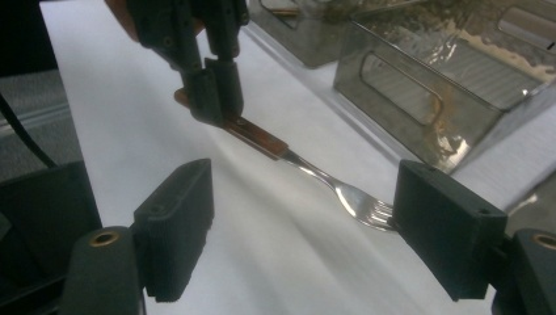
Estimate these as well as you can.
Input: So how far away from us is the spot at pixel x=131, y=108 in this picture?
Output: 0.270 m.
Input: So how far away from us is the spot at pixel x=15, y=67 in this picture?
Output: 1.159 m.
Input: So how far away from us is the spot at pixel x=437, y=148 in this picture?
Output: 0.235 m.
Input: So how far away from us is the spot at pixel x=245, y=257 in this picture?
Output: 0.187 m.
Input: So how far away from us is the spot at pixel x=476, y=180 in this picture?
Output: 0.245 m.
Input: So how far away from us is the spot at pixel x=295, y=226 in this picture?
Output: 0.204 m.
